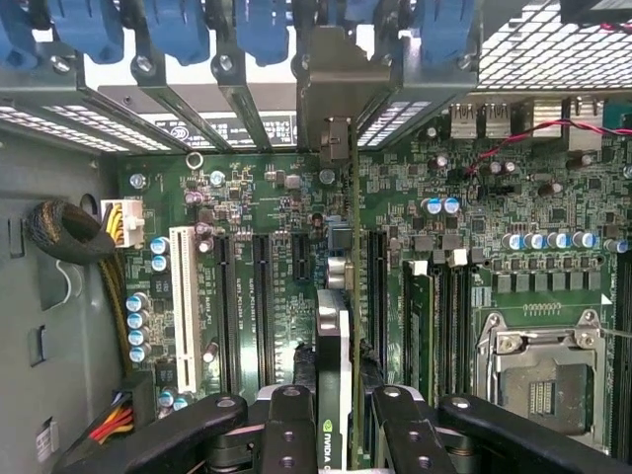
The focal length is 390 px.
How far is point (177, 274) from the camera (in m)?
0.197
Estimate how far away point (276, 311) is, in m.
0.213
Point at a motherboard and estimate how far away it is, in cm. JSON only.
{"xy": [488, 288], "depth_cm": 21.7}
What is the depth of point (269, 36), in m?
0.088
